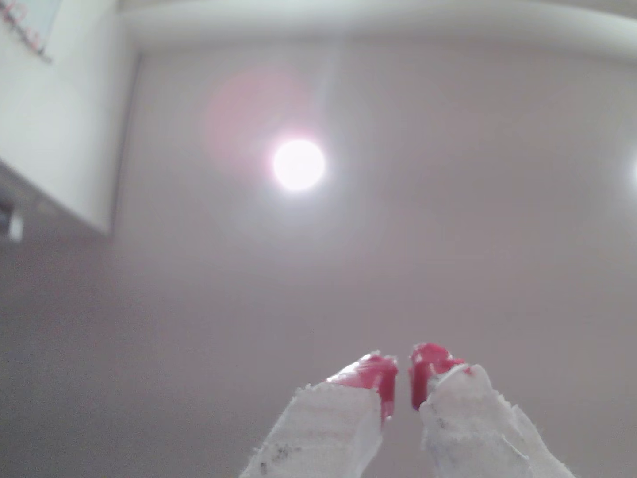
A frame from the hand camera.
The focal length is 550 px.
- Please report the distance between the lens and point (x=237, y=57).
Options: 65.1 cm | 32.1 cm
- 65.1 cm
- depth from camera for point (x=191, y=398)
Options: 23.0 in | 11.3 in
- 23.0 in
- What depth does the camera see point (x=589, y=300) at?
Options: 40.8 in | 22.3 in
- 22.3 in
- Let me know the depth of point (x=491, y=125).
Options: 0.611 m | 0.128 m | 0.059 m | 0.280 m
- 0.611 m
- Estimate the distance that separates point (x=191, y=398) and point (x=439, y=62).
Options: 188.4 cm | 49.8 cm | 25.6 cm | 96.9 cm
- 49.8 cm
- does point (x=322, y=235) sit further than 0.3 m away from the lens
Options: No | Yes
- Yes
